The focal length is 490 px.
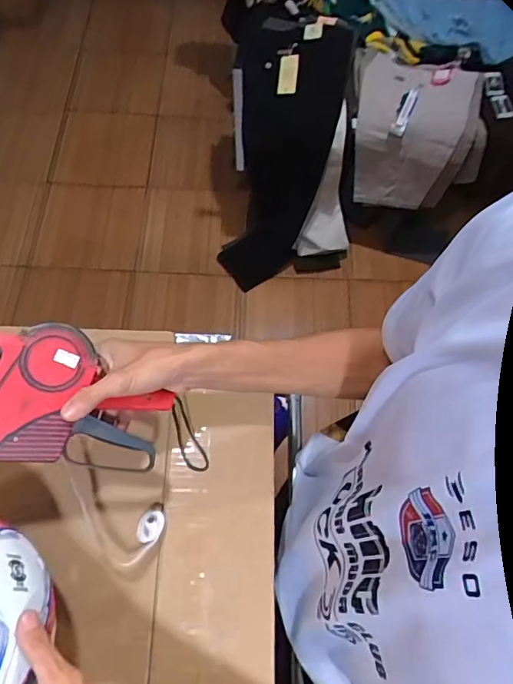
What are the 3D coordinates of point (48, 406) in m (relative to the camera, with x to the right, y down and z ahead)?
(-0.198, 0.061, 0.471)

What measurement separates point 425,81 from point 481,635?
1.628 meters

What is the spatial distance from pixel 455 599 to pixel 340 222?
162.5cm

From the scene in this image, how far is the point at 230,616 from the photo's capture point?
1.751 ft

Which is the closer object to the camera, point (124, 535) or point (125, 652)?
point (125, 652)

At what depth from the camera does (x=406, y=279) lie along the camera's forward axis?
6.129ft

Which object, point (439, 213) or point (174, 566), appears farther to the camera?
point (439, 213)

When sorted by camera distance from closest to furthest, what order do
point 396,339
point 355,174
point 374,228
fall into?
1. point 396,339
2. point 355,174
3. point 374,228

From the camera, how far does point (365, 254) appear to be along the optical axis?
6.135ft

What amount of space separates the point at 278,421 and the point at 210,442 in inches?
16.16

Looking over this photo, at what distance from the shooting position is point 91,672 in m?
0.491

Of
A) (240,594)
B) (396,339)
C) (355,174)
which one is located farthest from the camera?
(355,174)

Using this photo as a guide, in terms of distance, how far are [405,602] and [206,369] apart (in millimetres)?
286

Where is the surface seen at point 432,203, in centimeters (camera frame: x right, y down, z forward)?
(59.9, -47.1, 167.6)

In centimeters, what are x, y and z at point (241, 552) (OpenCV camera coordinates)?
(-1.7, 24.1, 56.4)

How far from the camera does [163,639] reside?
0.514 meters

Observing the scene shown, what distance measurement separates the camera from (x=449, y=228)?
1758 millimetres

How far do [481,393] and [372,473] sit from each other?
0.159m

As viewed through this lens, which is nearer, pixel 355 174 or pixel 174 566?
pixel 174 566

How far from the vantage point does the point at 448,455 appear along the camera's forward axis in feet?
0.941

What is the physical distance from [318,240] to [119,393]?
1.444 metres

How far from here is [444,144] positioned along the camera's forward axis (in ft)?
4.934

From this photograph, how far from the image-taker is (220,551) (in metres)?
0.562
